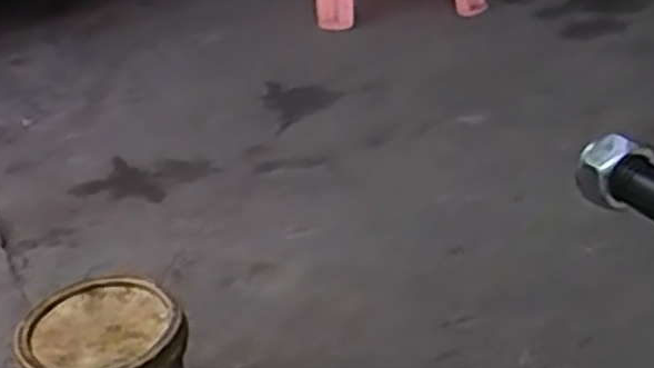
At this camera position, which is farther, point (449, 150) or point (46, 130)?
point (46, 130)

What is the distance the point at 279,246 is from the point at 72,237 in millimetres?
237

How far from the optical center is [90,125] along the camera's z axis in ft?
3.950

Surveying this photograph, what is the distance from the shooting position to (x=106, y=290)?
0.666 meters

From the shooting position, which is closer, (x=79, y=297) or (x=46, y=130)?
(x=79, y=297)

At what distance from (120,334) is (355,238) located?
0.315 meters

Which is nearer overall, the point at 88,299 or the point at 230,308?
the point at 88,299

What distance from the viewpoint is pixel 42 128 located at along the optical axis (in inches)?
48.21

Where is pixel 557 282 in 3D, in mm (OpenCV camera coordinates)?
(221, 94, 885)

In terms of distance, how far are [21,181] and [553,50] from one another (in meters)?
0.864

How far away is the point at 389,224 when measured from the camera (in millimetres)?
895

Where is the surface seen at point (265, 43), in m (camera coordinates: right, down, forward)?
(-0.111, -0.255, 1.561)

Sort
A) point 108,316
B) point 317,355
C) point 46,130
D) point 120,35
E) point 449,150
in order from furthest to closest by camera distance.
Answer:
point 120,35 > point 46,130 > point 449,150 > point 317,355 > point 108,316

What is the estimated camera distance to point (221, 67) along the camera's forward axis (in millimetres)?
1539

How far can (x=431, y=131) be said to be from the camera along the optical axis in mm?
1114

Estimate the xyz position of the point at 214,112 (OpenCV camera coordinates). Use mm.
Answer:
(-172, -109, 1315)

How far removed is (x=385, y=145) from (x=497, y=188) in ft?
0.494

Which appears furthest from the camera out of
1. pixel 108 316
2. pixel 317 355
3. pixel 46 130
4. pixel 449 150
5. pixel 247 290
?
pixel 46 130

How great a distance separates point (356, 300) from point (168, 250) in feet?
0.725

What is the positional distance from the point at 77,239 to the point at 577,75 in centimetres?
87.2

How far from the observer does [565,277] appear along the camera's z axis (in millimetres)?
883

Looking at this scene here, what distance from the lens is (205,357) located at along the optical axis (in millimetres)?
759

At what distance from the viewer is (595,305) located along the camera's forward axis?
838mm
